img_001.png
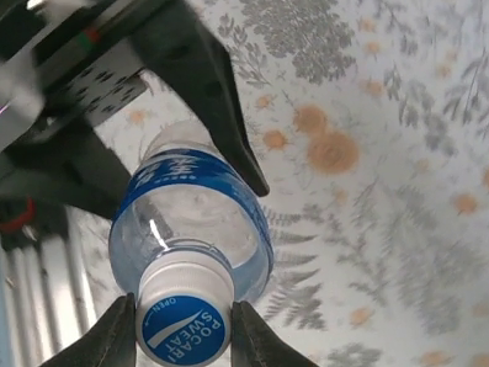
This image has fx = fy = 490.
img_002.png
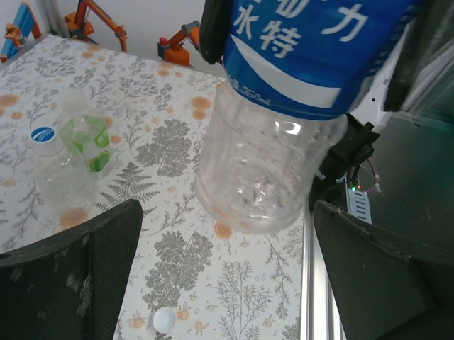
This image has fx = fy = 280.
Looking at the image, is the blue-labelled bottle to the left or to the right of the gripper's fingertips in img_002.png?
right
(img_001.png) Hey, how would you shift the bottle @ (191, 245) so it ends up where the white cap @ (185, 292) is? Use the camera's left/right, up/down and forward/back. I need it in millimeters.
2 mm to the left, 13 mm down, 21 mm back
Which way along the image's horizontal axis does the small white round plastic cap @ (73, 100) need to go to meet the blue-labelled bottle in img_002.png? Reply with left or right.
right
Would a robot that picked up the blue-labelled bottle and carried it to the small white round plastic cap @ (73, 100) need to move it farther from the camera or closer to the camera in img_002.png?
farther
